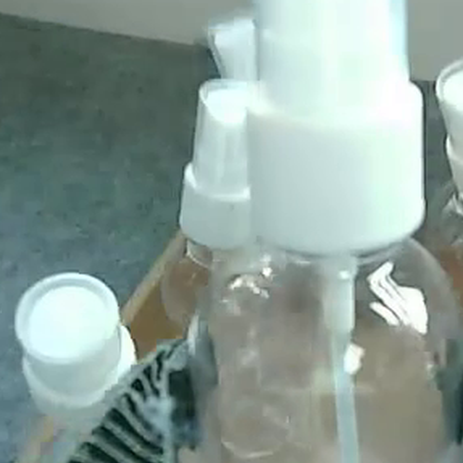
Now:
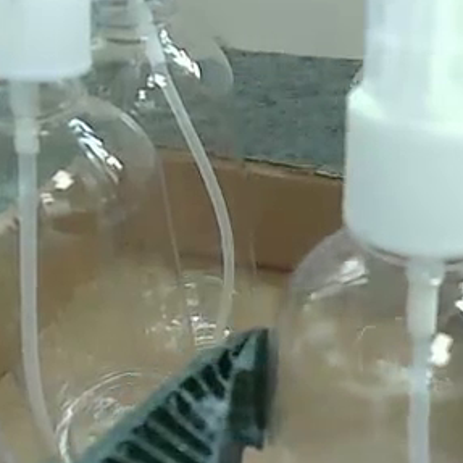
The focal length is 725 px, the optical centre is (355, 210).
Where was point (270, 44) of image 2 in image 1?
hidden
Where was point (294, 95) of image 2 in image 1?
hidden
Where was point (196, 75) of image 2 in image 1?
moved
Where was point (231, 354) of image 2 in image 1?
on the gripper
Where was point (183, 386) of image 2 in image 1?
on the gripper
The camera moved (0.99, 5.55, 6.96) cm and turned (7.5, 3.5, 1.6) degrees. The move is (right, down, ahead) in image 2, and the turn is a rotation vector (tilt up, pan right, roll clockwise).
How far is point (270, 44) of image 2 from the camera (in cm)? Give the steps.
Match in image 1: hidden, so can't triangulate
Estimated depth ≈ 38.3 cm
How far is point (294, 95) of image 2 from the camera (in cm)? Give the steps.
Match in image 1: hidden, so can't triangulate
Estimated depth ≈ 34.6 cm
